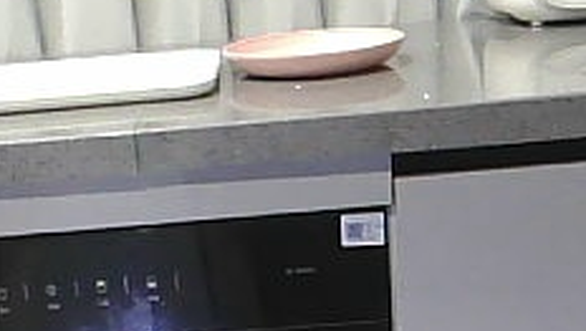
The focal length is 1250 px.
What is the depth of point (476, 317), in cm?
117.5
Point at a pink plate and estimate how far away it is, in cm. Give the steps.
Location: (359, 49)
Endpoints: (229, 60), (397, 46)
Span in pixels = √((397 − 229)² + (60 − 46)²) = 169 px
Actual span ≈ 17.6 cm
Distance from the camera = focal length × actual span / span in pixels = 1250 × 17.6 / 169 = 130.2 cm
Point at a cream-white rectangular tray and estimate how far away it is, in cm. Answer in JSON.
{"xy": [145, 74], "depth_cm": 137.8}
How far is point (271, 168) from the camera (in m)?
1.128
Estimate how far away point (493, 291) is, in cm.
116.5
